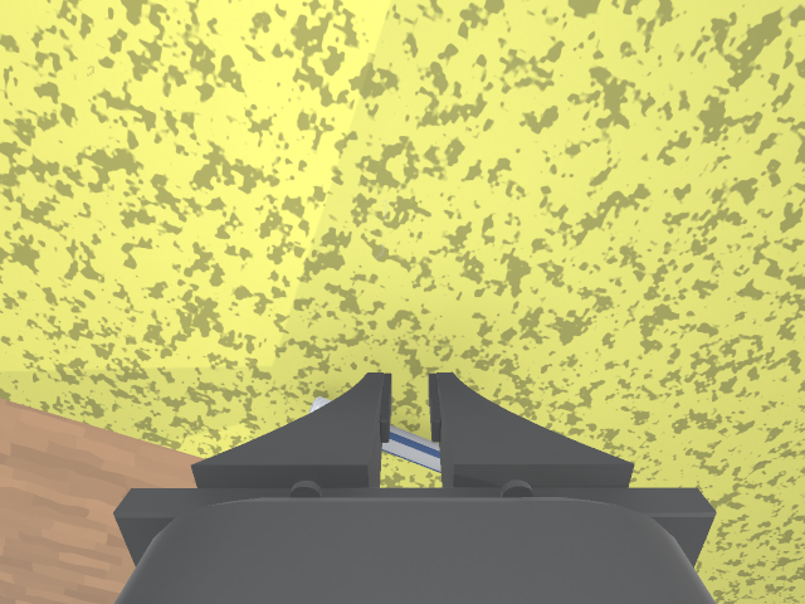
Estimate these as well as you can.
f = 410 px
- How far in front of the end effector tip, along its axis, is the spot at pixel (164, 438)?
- 0.6 centimeters.
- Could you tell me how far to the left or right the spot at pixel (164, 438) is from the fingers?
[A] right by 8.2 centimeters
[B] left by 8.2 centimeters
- [B] left by 8.2 centimeters
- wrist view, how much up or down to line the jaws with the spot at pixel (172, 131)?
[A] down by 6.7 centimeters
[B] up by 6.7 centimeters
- [B] up by 6.7 centimeters
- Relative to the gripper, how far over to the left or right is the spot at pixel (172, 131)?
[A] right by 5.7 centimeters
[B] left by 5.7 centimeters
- [B] left by 5.7 centimeters
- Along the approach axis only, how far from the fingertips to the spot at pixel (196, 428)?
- 0.6 centimeters.
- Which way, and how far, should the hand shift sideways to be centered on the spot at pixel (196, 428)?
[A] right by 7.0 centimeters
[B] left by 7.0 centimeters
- [B] left by 7.0 centimeters
